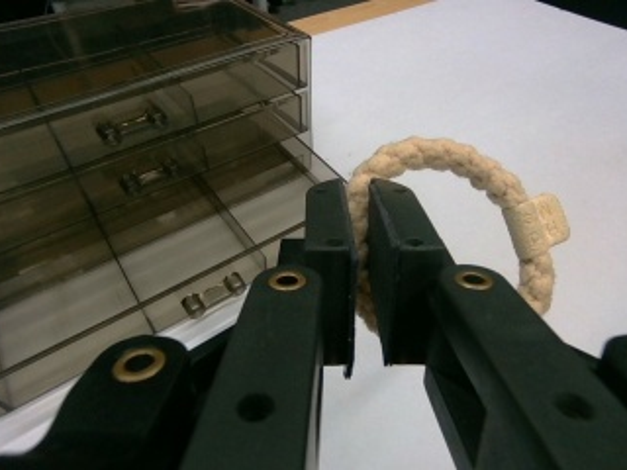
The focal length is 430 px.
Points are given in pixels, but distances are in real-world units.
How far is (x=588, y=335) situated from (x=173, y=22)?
352mm

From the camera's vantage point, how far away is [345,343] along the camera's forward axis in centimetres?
8.6

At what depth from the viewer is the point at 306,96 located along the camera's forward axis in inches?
11.30

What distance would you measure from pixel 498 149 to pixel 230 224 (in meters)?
0.233

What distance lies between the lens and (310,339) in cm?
6.2

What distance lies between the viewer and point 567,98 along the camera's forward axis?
0.414 m

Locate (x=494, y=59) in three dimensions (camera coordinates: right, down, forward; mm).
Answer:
(206, -199, 474)

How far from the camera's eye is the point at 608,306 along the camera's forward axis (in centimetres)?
24.6

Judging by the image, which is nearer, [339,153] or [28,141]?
[28,141]

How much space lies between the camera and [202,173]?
0.292 meters

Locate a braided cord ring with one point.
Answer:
(488,185)

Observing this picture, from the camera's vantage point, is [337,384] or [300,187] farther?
[300,187]

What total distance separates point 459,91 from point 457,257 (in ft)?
0.745

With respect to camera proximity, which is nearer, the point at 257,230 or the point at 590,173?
the point at 257,230

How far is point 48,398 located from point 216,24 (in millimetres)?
280

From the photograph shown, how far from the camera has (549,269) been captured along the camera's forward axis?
100 mm

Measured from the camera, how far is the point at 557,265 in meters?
0.269

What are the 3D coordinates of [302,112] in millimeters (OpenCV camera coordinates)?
(-7, -85, 294)
